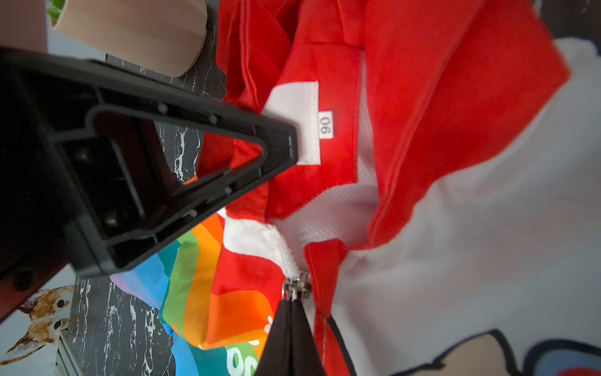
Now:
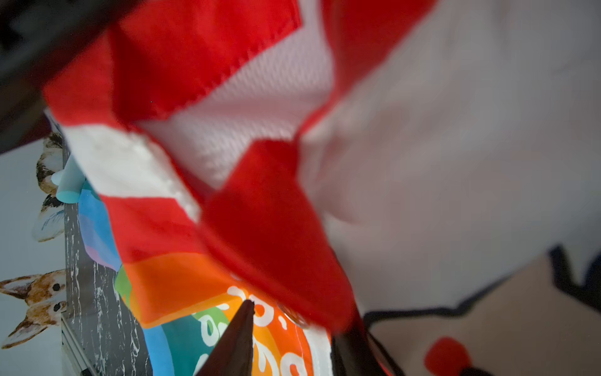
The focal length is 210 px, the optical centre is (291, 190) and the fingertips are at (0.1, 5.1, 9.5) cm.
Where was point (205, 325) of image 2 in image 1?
[230, 357]
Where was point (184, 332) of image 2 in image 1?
[212, 362]
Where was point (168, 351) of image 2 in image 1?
[196, 375]
